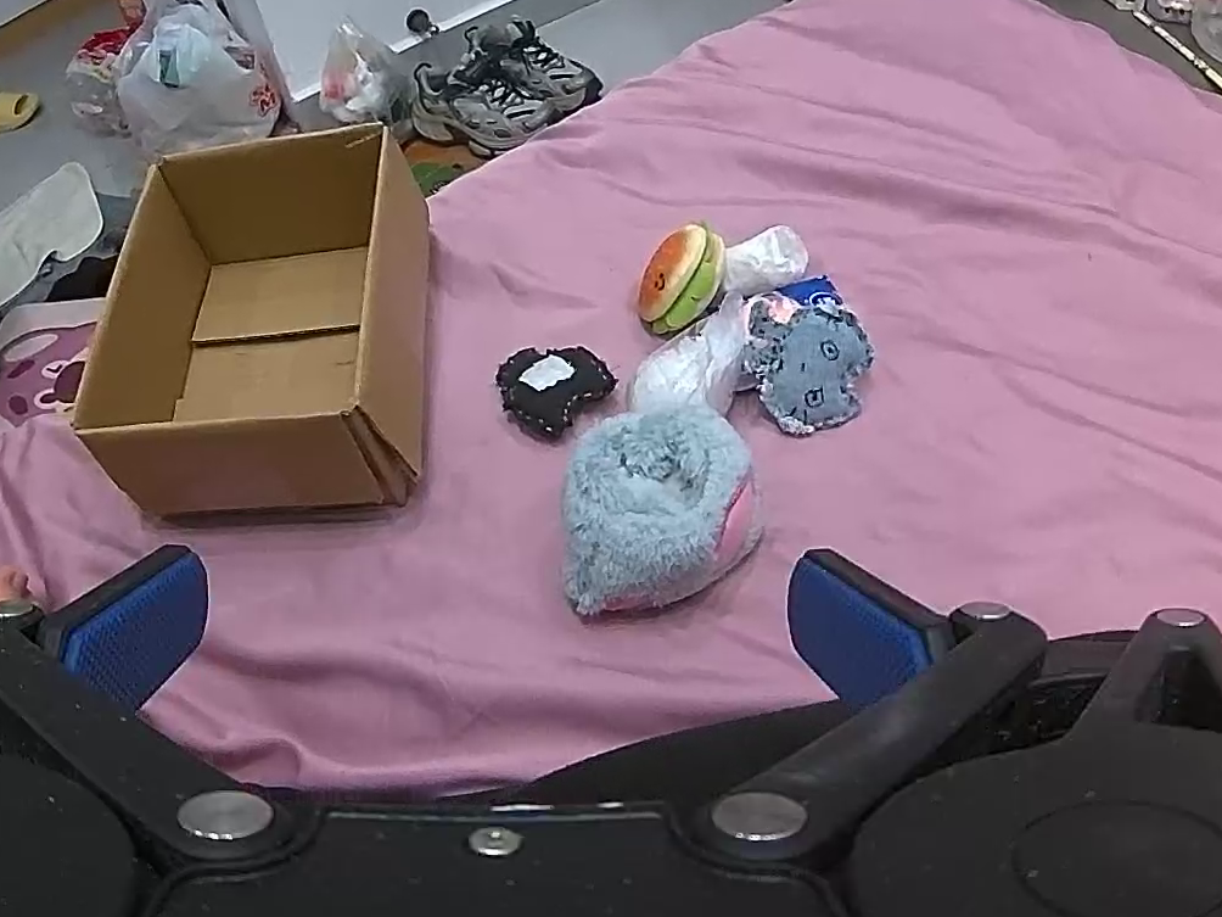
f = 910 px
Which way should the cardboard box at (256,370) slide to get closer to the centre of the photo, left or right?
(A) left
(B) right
B
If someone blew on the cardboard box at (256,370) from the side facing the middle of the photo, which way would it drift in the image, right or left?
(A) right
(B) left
B
